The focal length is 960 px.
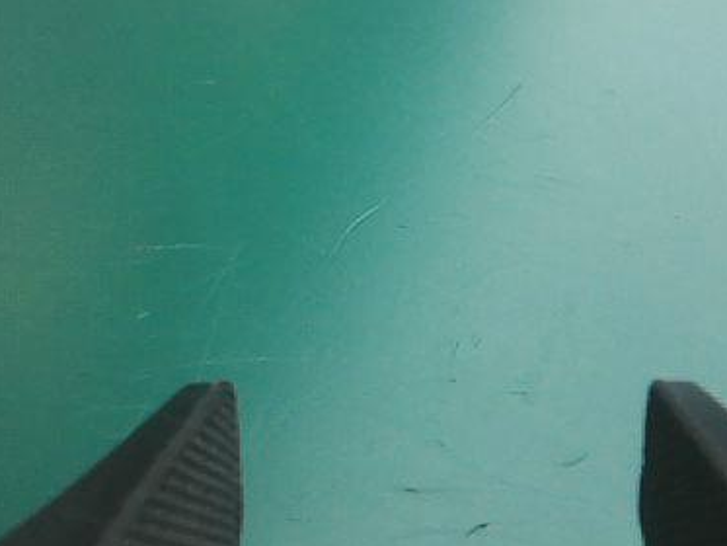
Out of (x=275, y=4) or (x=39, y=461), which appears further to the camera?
(x=275, y=4)

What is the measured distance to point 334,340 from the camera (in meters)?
0.284

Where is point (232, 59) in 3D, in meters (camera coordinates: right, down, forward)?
(-0.049, -0.080, 0.361)

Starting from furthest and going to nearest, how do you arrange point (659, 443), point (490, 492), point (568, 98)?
point (568, 98)
point (490, 492)
point (659, 443)

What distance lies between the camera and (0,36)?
362 millimetres

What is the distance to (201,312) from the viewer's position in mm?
288

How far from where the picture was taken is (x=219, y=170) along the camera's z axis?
32.4 centimetres

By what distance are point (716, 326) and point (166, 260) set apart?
0.169m

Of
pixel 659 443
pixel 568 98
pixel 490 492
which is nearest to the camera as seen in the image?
pixel 659 443

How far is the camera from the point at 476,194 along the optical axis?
1.058 feet

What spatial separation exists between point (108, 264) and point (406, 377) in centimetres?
9.7

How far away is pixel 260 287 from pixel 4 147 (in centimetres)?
10.4

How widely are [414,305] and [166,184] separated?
9.3 cm

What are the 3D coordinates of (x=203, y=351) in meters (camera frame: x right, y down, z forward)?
(-0.045, 0.022, 0.280)

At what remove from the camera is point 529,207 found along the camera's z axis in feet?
1.047

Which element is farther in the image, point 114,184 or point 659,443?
point 114,184

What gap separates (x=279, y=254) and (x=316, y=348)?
37 mm

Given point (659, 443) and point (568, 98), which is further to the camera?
point (568, 98)

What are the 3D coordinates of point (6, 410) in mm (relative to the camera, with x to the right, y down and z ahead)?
(-94, 36, 266)

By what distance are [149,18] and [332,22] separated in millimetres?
70

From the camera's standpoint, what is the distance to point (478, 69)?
36.3 cm

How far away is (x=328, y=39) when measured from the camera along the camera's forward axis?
370 millimetres

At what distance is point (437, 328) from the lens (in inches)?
11.34
